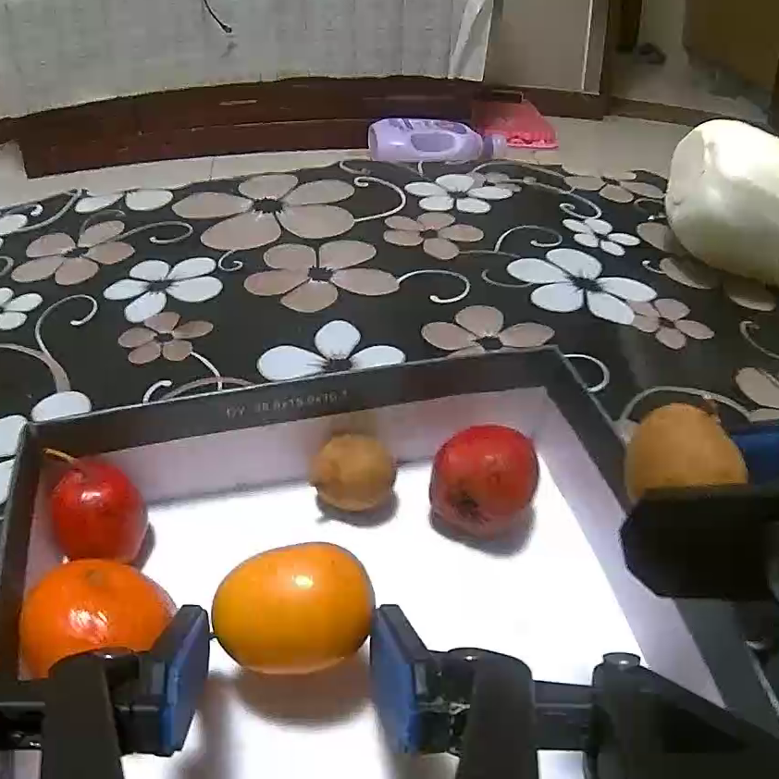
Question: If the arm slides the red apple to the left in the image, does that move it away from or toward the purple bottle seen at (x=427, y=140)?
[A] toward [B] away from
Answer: [B]

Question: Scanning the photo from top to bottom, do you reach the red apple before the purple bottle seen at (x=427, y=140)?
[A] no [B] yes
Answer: [A]

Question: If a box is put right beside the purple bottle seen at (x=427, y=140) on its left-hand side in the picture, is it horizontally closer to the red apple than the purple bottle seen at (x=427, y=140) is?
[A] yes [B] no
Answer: [A]

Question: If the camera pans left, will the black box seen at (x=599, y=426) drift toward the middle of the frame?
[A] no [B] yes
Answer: [A]

